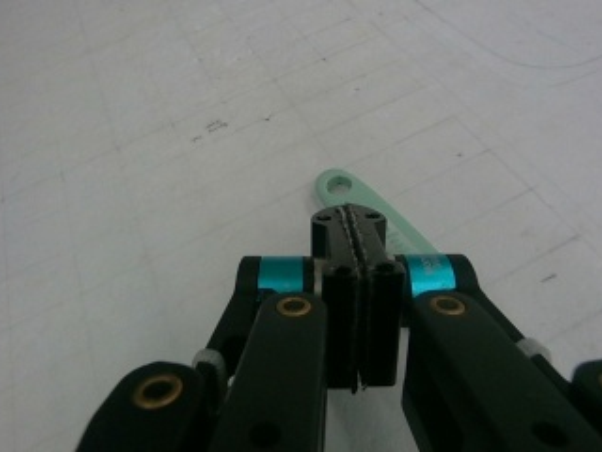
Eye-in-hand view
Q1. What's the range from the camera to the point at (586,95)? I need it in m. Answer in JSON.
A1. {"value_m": 0.15}

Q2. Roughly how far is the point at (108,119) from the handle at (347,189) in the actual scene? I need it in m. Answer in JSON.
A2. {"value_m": 0.11}

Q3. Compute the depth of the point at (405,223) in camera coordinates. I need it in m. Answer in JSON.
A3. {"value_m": 0.13}

